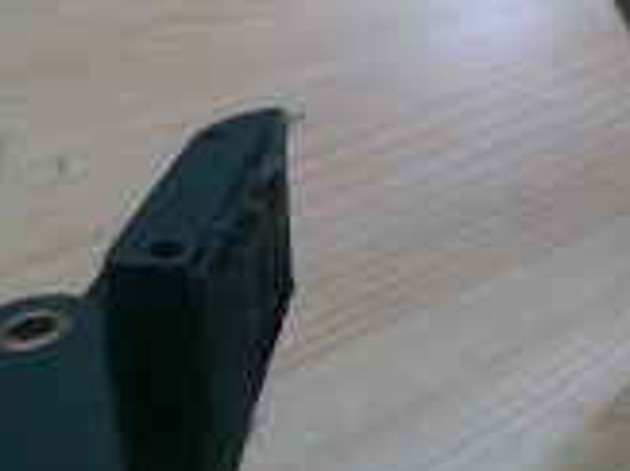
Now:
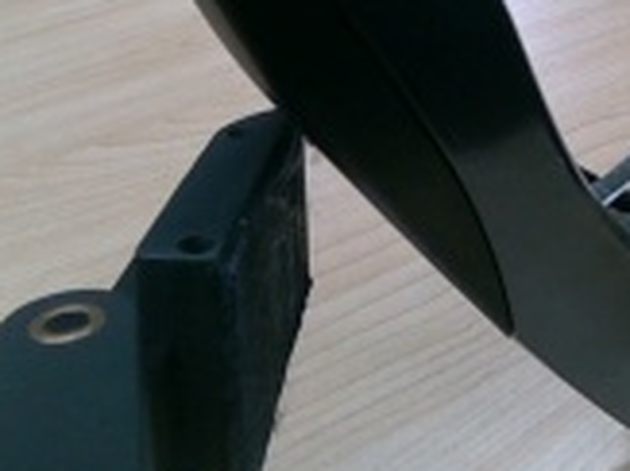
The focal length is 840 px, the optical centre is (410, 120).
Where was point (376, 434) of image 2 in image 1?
[469, 281]
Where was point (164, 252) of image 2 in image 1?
on the gripper
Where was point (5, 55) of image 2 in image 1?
out of view
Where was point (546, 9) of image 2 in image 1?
out of view
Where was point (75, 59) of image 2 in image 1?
out of view
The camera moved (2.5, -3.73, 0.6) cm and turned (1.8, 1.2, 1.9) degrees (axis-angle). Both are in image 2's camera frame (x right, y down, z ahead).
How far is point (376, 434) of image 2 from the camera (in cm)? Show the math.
Same point in image 1: (469, 281)
Lens distortion: small
With the camera's turn undone = (469, 281) rotated by (-1.8, -1.2, -1.9) degrees = (457, 307)
Parallax in y = 307 - 434 = -127 px
Pixels from centre = 307 - 120 = 187 px
Depth = (focal length * move down - pixels from centre * move ahead) / parallax = (840 * (-3.73) - 187 * 0.6) / (-127) = (-3133.2 - 112.2) / (-127) = -3245.4 / (-127) = 25.6 cm
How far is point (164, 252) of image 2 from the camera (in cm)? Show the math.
Same point in image 1: it moves with the camera, so can't triangulate
Depth ≈ 6.9 cm
